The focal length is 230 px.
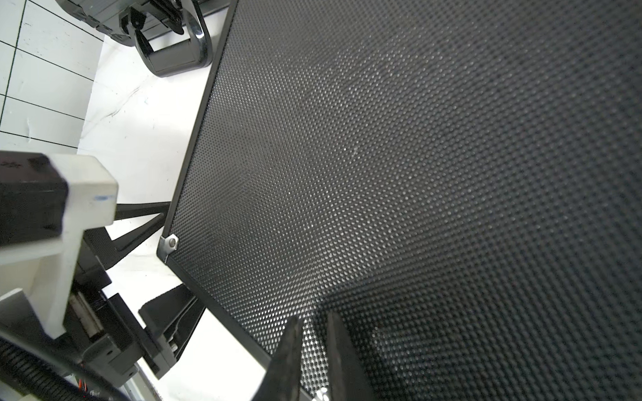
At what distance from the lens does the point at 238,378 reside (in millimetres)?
194

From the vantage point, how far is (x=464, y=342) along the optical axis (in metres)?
0.082

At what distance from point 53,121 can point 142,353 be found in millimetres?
562

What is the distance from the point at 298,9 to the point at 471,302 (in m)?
0.144

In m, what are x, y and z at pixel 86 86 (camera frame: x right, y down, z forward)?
(-0.485, -0.219, 0.456)

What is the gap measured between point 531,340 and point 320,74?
0.124 meters

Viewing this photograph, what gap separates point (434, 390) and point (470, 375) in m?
0.013

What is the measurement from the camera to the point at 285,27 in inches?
4.71

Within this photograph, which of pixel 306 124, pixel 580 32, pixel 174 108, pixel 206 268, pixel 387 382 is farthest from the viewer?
pixel 174 108

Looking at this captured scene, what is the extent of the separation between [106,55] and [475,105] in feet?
1.978

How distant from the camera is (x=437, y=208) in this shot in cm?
8.5

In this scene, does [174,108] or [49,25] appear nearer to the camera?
[174,108]

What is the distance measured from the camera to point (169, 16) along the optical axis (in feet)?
0.859

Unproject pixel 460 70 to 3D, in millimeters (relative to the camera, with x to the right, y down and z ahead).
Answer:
(50, -43, 83)

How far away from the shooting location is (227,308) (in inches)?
5.04

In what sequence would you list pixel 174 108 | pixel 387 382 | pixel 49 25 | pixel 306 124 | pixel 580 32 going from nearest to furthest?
pixel 580 32 < pixel 387 382 < pixel 306 124 < pixel 174 108 < pixel 49 25

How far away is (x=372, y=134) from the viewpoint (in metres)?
0.097

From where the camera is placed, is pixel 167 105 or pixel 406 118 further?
pixel 167 105

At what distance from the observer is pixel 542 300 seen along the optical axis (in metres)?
0.072

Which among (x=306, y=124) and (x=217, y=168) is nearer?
(x=306, y=124)

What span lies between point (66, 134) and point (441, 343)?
2.292 feet

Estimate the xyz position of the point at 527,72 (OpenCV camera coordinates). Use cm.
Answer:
(6.5, -3.8, 7.4)

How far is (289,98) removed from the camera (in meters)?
0.117
